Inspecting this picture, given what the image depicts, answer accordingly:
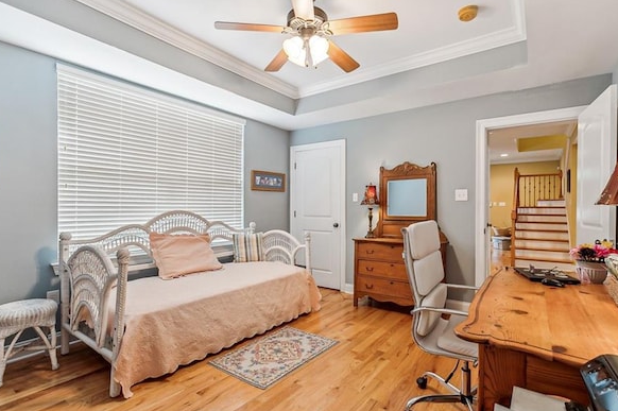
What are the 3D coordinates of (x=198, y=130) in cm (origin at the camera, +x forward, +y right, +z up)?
(370, -128, 87)

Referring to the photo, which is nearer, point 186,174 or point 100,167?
point 100,167

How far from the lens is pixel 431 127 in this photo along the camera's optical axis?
3.65 meters

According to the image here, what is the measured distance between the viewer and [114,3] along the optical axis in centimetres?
234

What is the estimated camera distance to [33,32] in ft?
7.33

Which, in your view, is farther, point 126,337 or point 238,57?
point 238,57

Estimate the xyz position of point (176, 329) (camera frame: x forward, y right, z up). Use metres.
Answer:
(2.26, -0.94, -0.88)

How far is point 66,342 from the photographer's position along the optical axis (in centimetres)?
254

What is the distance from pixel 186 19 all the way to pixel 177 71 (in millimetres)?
441

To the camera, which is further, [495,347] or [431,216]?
[431,216]

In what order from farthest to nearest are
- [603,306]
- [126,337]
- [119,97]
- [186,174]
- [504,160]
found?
[504,160], [186,174], [119,97], [126,337], [603,306]

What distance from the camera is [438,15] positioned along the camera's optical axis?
2422mm

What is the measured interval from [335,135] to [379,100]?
1.02m

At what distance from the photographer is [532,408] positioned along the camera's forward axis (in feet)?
2.70

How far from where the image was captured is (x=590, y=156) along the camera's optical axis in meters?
2.37

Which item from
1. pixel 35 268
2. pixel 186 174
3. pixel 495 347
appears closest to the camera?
pixel 495 347

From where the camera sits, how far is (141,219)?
318 centimetres

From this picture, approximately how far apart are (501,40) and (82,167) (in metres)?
3.77

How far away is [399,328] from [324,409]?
1409mm

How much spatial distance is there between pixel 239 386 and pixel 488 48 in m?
3.36

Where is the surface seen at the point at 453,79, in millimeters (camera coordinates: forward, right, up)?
(2950, 1360, 1184)

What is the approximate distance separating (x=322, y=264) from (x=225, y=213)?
154 centimetres

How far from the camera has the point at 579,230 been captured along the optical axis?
269cm
